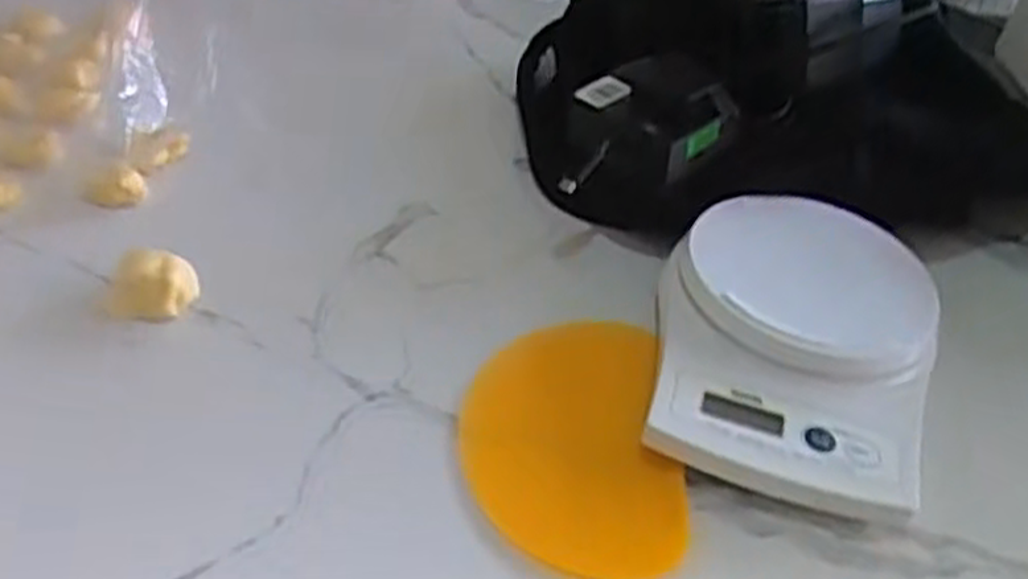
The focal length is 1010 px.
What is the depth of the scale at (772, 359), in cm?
49.9
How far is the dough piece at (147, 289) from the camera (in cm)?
49.8
